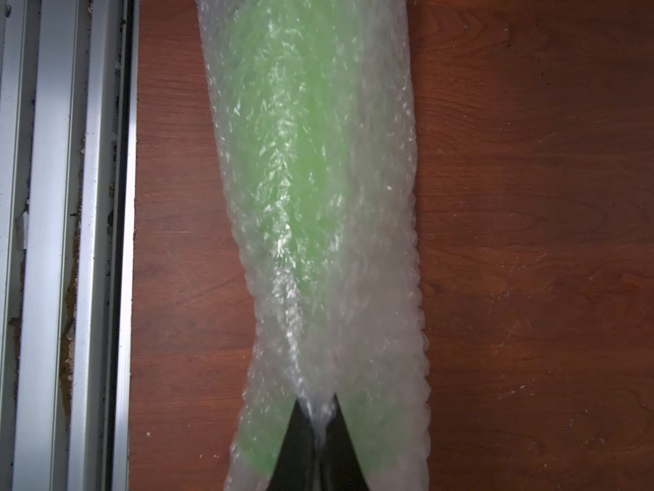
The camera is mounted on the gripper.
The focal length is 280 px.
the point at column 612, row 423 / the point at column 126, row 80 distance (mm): 410
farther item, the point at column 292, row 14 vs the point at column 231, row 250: point at column 231, row 250
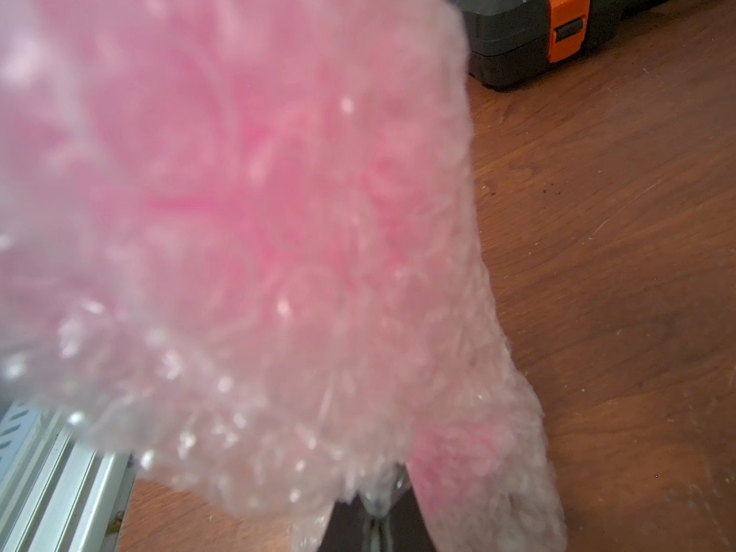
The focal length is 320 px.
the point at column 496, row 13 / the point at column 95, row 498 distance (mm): 428
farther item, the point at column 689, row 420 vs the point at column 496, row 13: point at column 496, row 13
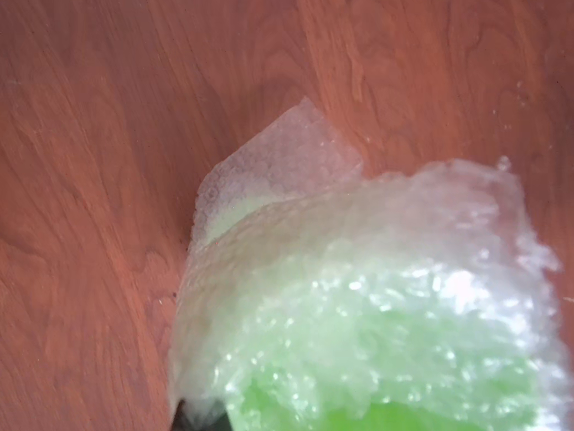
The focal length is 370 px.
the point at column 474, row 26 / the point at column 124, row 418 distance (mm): 374
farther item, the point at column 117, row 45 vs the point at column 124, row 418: point at column 124, row 418
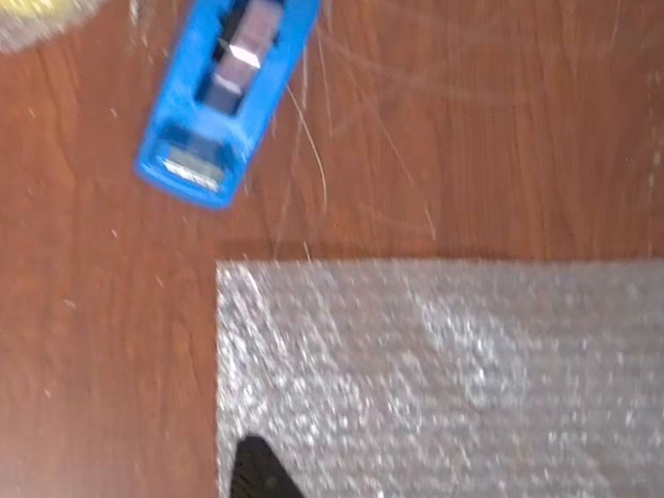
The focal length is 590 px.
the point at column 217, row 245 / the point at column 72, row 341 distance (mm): 88
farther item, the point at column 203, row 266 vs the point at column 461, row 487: point at column 461, row 487
